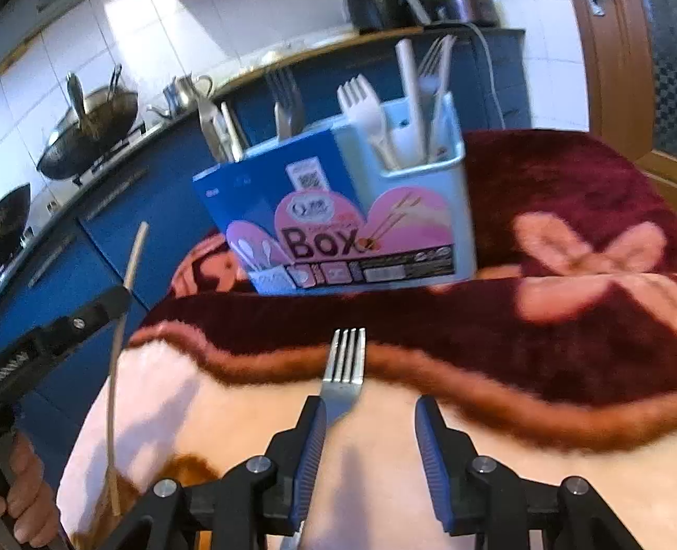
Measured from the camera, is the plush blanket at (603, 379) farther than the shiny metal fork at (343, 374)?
no

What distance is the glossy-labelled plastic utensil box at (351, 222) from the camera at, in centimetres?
19.2 cm

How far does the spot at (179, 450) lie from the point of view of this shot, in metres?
0.175 m

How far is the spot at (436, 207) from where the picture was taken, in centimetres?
17.8 cm

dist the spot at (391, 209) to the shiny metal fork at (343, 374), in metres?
0.098 m

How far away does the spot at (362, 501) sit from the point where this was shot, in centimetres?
11.7 cm

